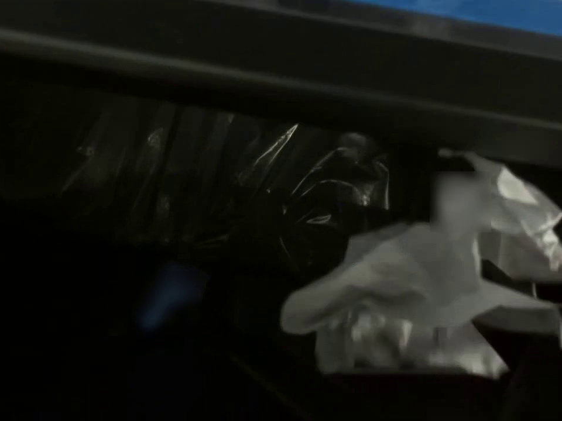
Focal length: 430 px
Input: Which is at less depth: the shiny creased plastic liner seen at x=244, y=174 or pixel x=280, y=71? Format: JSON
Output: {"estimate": "pixel x=280, y=71"}
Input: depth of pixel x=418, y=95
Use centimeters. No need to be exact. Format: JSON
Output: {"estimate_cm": 10}
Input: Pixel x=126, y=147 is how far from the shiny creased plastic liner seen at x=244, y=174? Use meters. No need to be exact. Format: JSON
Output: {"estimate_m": 0.13}
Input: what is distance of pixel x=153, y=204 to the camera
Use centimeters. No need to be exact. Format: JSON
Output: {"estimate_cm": 46}
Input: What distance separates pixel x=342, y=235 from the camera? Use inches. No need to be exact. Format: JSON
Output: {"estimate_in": 19}
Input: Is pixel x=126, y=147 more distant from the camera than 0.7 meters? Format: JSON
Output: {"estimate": false}
